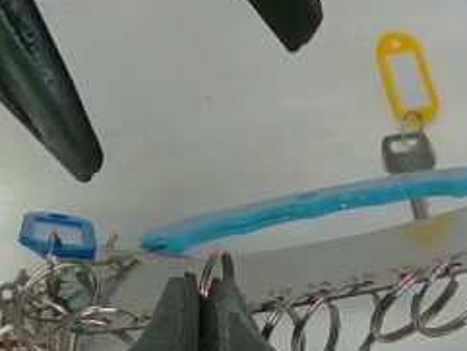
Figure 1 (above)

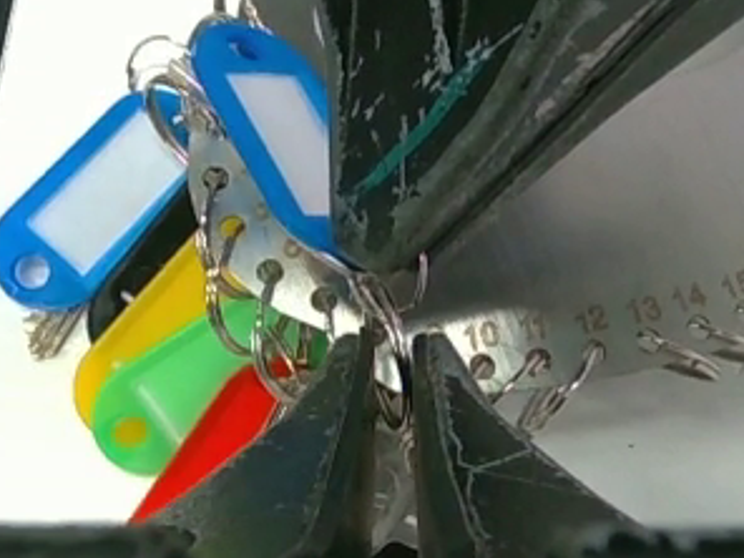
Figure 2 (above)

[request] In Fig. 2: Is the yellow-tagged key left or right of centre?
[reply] left
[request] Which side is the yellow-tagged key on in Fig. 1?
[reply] right
